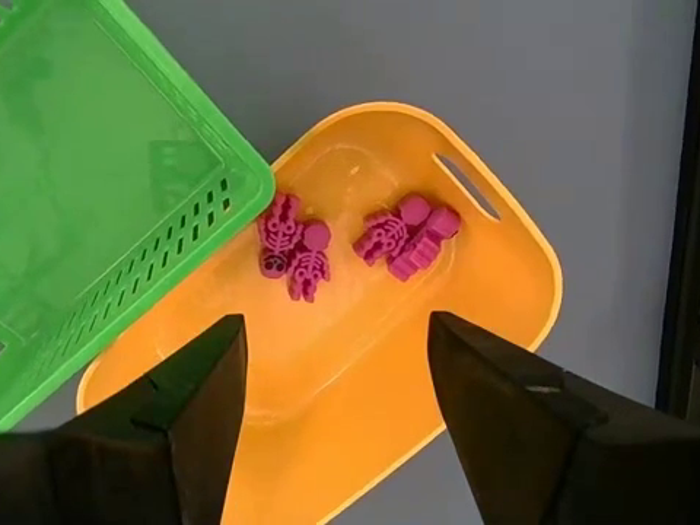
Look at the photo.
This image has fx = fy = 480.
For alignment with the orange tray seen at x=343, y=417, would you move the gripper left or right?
From what I can see, right.
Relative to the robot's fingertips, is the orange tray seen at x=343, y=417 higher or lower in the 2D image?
In the 2D image, the orange tray seen at x=343, y=417 appears lower than the robot's fingertips.
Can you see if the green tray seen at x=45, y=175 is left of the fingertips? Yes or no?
Yes
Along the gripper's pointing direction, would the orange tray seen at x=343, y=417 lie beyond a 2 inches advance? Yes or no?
Yes
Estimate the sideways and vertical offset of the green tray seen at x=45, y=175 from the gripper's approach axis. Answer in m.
Go 0.107 meters left and 0.021 meters up.
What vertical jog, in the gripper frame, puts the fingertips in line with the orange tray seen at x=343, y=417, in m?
You'd move 0.078 meters down.
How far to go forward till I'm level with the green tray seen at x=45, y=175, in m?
Something like 0.091 meters.
